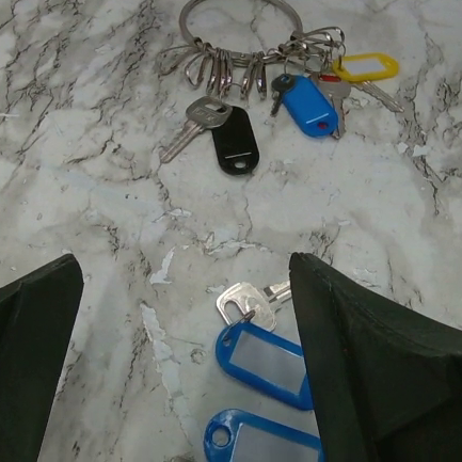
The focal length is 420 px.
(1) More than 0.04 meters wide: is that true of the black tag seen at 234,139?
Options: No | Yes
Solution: No
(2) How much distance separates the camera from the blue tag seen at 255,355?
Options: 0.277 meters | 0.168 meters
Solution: 0.168 meters
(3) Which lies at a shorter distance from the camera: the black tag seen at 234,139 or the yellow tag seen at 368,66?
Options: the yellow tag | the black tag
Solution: the black tag
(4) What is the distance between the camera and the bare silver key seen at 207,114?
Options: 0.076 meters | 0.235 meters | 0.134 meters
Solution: 0.235 meters
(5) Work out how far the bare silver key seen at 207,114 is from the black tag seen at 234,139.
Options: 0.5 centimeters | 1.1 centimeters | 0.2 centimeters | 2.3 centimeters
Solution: 2.3 centimeters
